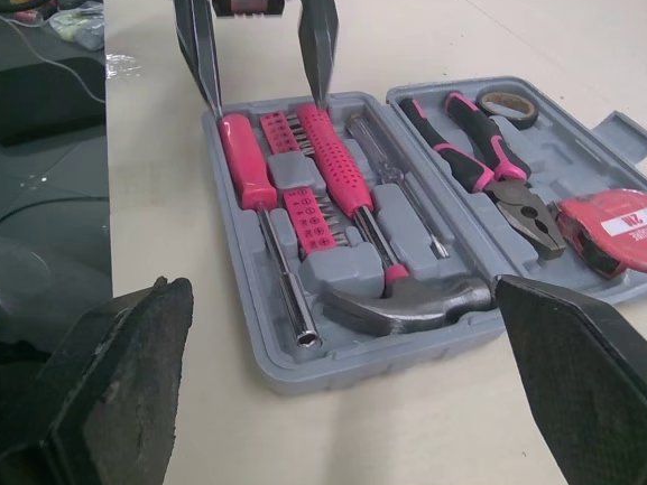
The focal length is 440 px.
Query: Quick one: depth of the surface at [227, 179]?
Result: 241 mm
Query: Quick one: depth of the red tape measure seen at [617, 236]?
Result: 223 mm
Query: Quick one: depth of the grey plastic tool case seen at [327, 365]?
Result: 170 mm
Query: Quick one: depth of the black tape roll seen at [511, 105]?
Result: 335 mm
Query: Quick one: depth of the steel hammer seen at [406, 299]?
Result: 197 mm
